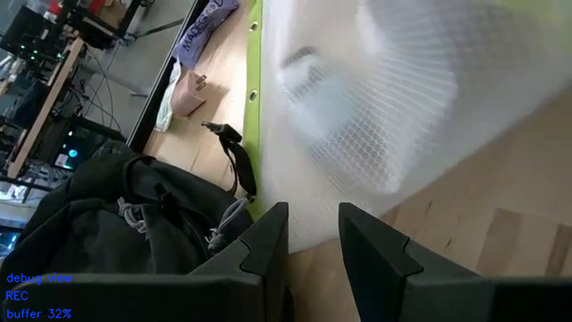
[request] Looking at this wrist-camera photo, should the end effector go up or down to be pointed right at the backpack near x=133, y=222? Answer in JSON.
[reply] {"result": "down"}
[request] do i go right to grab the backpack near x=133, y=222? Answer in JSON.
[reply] {"result": false}
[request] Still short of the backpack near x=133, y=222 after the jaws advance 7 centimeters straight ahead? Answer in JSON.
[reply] {"result": true}
